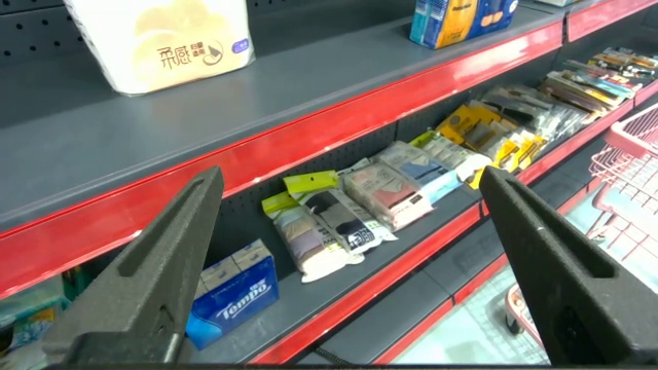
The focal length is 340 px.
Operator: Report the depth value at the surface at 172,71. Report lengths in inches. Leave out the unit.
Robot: 14.0
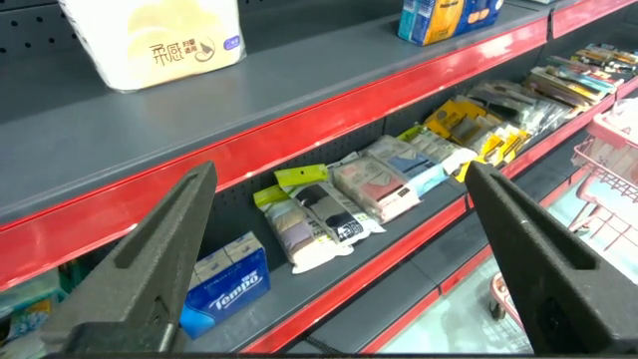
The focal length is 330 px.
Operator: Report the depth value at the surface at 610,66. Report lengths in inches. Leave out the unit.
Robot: 44.5
